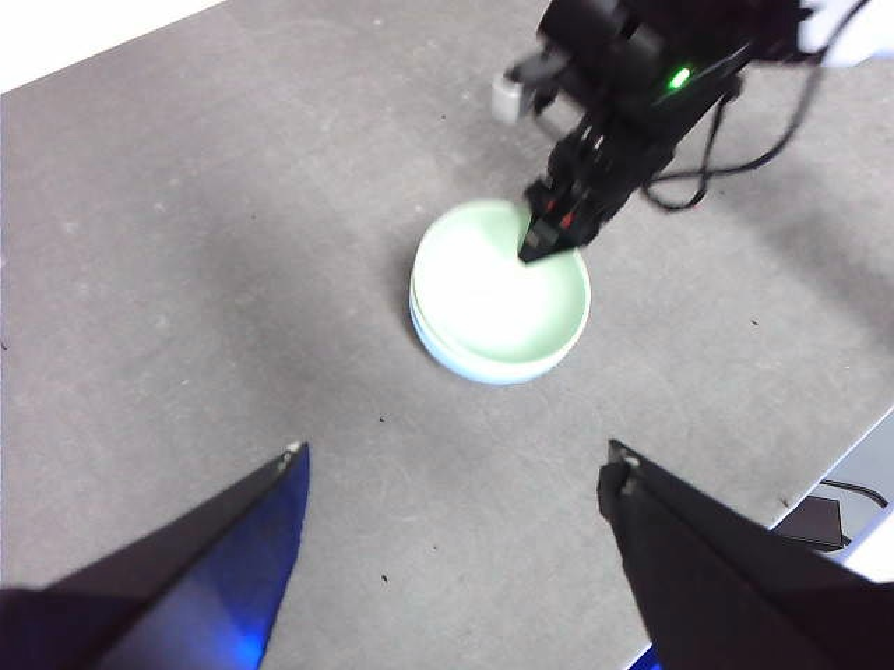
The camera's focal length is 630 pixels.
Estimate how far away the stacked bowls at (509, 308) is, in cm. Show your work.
Real size ≈ 14.3 cm
Opposite edges: (422, 237), (566, 354)
Size in pixels = √((566 − 422)² + (354 − 237)²) = 186 px
Depth = focal length × real size / size in pixels = 630 × 14.3 / 186 = 48.4 cm
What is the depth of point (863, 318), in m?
0.596
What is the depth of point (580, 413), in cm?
53.8
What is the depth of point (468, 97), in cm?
70.2
